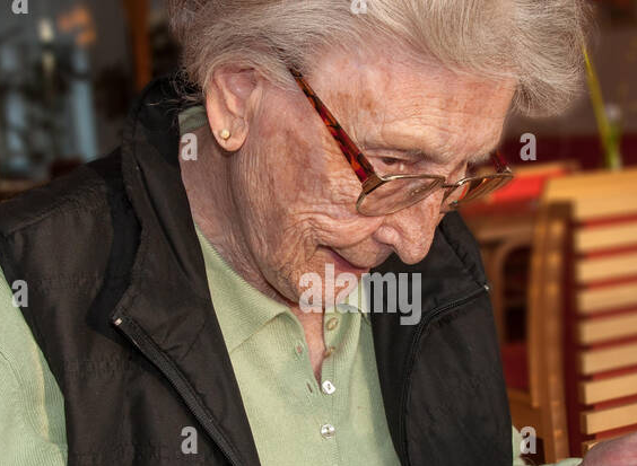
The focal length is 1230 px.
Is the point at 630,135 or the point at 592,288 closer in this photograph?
the point at 592,288

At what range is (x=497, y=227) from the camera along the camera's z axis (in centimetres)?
431

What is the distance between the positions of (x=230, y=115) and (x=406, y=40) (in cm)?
21

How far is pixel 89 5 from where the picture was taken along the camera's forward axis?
1128cm

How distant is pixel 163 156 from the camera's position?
134cm

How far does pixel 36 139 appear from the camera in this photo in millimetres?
11179

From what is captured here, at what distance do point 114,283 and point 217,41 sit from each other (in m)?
0.27

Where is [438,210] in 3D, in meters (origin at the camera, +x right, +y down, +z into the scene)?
(0.12, -0.02, 1.26)

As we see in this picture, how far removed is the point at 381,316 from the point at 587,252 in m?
0.52

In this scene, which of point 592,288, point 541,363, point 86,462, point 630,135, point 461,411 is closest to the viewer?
point 86,462

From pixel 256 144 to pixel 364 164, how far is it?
4.9 inches

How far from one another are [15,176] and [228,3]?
1021 cm

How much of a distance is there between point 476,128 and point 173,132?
0.36 meters

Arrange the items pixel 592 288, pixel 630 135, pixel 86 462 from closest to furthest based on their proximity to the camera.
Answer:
pixel 86 462 < pixel 592 288 < pixel 630 135

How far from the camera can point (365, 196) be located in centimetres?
119

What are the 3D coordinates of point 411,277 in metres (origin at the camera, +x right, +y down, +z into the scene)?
(0.11, 0.05, 1.46)

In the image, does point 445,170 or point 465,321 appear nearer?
point 445,170

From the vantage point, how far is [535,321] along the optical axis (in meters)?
2.54

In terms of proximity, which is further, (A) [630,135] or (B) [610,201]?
(A) [630,135]

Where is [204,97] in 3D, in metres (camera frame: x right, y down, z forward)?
(-0.12, -0.14, 1.28)

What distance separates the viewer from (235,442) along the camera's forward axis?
118 centimetres

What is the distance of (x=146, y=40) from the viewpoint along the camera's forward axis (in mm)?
11189

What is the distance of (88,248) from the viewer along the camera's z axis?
1225 millimetres
